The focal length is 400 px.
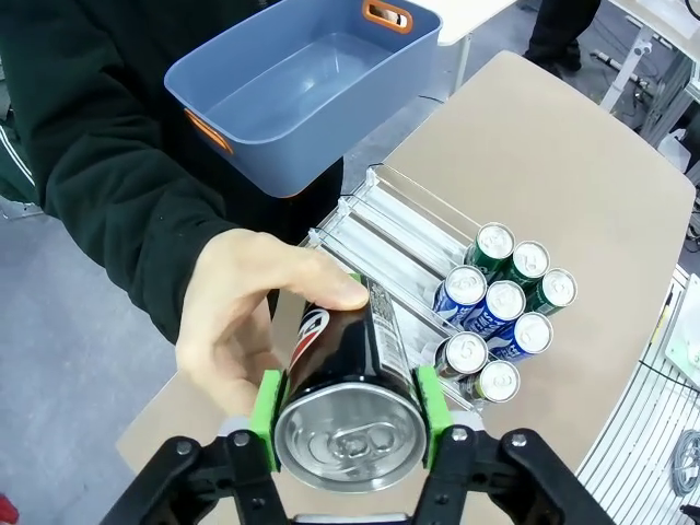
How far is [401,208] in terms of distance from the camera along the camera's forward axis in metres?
0.66

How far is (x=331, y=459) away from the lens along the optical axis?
0.12m

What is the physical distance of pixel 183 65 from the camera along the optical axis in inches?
14.51

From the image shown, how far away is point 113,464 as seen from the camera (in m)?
1.29

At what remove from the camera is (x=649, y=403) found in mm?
636

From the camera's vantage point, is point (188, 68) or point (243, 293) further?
point (188, 68)

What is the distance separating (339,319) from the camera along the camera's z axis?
15.3 centimetres

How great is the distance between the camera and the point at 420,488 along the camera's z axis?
505 mm

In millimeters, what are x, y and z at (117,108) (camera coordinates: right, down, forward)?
(-253, -170, 349)

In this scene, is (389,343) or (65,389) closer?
(389,343)

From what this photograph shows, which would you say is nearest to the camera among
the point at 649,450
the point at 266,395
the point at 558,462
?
the point at 558,462

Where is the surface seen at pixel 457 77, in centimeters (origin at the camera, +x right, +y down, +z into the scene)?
(37.3, -66.2, 124.0)

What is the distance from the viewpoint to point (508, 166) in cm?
68.8

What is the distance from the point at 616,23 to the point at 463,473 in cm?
372.3

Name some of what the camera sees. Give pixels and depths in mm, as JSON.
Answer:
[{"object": "can", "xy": [347, 361], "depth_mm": 122}, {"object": "dispenser lanes", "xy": [394, 225], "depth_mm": 651}]

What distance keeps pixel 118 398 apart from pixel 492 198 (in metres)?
1.60

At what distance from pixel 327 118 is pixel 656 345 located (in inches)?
33.37

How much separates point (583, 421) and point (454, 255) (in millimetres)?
354
